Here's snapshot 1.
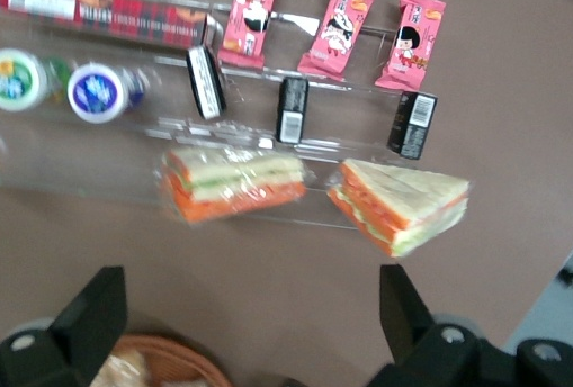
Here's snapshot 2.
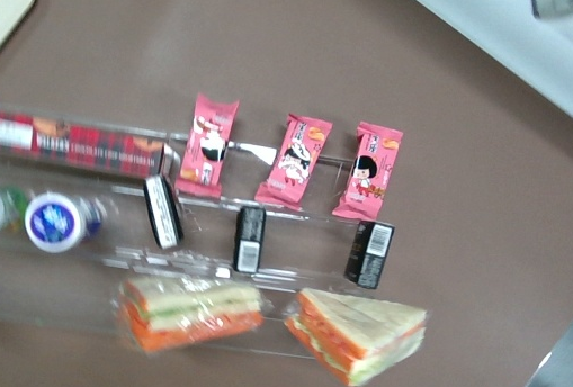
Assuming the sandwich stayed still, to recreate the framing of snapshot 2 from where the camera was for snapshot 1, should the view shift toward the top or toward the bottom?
toward the top

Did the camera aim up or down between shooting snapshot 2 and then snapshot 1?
down

